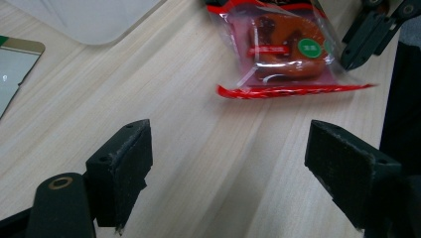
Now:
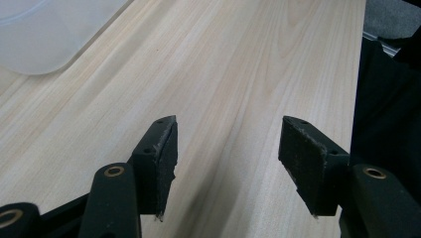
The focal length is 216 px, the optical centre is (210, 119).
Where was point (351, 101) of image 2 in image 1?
[384, 94]
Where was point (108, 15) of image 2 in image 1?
[156, 0]
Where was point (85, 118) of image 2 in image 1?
[130, 85]
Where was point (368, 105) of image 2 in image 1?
[402, 109]
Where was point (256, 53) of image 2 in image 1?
hidden
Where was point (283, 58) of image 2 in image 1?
hidden
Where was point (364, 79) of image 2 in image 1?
[399, 83]
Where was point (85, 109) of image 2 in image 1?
[130, 78]
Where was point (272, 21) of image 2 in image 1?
hidden
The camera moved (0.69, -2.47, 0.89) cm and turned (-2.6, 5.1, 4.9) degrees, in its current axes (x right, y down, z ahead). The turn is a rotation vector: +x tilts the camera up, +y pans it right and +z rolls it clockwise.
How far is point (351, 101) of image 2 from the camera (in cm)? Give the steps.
In image 1: (384, 94)
Lens distortion: small
Without the rotation = (384, 94) rotated by (2.6, -5.1, -4.9) degrees = (353, 73)
Disparity in y = 73 - 101 = -28 px
Pixels from centre = 73 - 119 = -46 px
Depth = (focal length * move down - pixels from centre * move ahead) / disparity = (216 * (-2.47) - (-46) * 0.89) / (-28) = (-533.52 - (-40.94)) / (-28) = -492.58 / (-28) = 17.6 cm
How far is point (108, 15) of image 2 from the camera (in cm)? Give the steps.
In image 1: (156, 0)
Lens distortion: small
Without the rotation = (156, 0) rotated by (2.6, -5.1, -4.9) degrees = (122, -11)
Disparity in y = -11 - 15 = -26 px
Pixels from centre = -11 - 119 = -130 px
Depth = (focal length * move down - pixels from centre * move ahead) / disparity = (216 * (-2.47) - (-130) * 0.89) / (-26) = (-533.52 - (-115.7)) / (-26) = -417.82 / (-26) = 16.1 cm
